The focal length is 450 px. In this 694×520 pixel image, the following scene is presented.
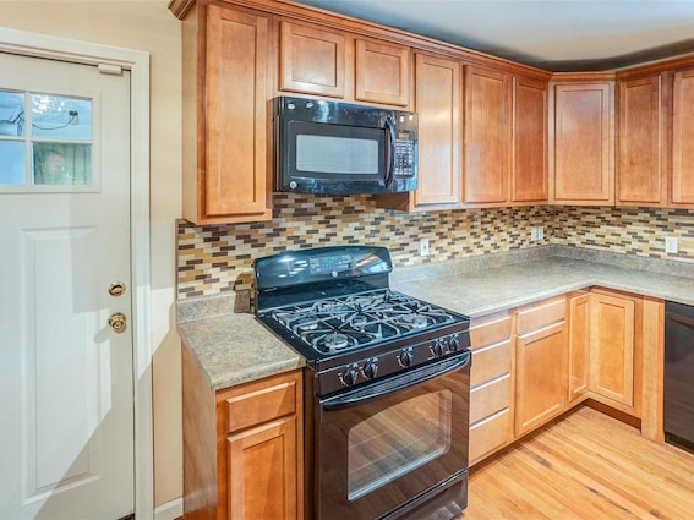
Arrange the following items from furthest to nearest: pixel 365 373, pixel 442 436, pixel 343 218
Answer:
pixel 343 218 > pixel 442 436 > pixel 365 373

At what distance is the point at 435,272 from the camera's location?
2.81m

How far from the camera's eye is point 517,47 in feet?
8.59

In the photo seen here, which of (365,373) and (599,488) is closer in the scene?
(365,373)

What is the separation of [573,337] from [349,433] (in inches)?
68.3

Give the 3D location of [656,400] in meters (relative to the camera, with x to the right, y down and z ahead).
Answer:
(1.76, 0.80, 2.50)

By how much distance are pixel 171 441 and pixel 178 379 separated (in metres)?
0.28

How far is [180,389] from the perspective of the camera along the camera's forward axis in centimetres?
206

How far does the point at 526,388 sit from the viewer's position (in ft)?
7.95

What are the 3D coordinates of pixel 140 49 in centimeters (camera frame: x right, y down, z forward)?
(-83, -84, 184)

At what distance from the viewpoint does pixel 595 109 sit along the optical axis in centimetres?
284

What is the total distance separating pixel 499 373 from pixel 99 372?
1.85 meters

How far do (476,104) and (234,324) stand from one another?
1756 millimetres

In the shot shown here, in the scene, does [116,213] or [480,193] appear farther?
[480,193]

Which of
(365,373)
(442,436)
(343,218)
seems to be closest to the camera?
(365,373)

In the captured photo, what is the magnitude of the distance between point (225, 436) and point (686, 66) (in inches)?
118

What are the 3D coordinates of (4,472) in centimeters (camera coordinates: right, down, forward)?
(-132, 82, 179)

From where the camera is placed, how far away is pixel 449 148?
2401 mm

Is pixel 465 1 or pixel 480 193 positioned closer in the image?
pixel 465 1

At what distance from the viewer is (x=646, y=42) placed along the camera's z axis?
250 centimetres

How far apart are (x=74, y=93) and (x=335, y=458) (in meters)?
1.67

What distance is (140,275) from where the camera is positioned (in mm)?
1912

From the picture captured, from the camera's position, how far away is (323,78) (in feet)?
6.35
